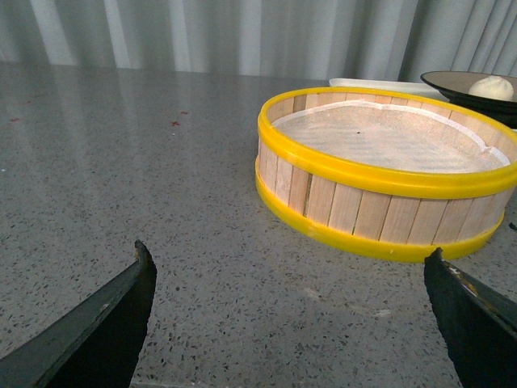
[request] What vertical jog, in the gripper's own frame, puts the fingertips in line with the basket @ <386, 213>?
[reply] 1.6 inches down
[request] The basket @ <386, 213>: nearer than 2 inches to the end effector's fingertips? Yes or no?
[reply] No
